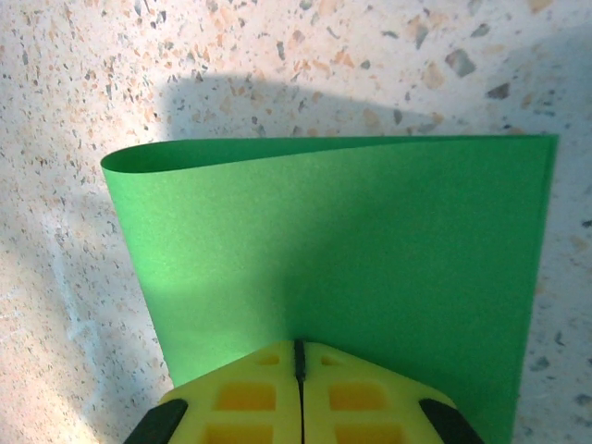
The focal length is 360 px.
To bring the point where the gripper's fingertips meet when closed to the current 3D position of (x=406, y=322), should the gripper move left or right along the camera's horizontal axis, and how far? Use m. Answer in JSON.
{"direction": "right", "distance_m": 0.021}

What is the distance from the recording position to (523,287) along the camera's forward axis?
0.197 ft

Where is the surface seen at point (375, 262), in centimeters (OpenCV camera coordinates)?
(1.5, 0.7, 7.2)

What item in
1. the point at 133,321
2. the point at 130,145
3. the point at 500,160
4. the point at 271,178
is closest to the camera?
the point at 500,160

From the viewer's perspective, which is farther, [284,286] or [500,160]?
[284,286]

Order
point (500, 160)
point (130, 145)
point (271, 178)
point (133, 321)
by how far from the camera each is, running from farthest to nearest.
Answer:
1. point (133, 321)
2. point (130, 145)
3. point (271, 178)
4. point (500, 160)

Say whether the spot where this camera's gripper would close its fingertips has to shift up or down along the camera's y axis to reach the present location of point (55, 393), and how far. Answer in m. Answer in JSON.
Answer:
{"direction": "down", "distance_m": 0.067}

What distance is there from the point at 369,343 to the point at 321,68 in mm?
59

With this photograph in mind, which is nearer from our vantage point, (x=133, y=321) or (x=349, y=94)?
(x=349, y=94)

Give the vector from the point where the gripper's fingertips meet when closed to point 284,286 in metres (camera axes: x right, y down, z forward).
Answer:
(-0.004, -0.020, -0.008)

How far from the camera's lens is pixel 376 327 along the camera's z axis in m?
0.08

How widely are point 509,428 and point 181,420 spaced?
2.37 inches

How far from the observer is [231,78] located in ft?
0.28

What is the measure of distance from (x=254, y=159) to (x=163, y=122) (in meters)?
0.04

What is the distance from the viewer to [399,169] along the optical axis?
0.06 metres

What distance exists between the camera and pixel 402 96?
0.210 feet

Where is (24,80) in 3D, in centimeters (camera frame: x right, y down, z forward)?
(-10.6, -5.7, 13.9)

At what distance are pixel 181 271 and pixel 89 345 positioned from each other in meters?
0.11

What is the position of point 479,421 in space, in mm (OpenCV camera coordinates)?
(36, 38, 70)

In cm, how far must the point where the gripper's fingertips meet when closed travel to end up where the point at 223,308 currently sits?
2.5

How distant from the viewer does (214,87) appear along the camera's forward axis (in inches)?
3.44

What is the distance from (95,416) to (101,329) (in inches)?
2.66

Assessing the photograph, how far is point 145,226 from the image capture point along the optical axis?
9.8 centimetres

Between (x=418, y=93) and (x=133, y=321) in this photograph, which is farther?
(x=133, y=321)

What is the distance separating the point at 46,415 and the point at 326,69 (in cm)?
29.0

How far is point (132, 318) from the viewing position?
14.0 centimetres

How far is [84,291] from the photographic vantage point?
0.16m
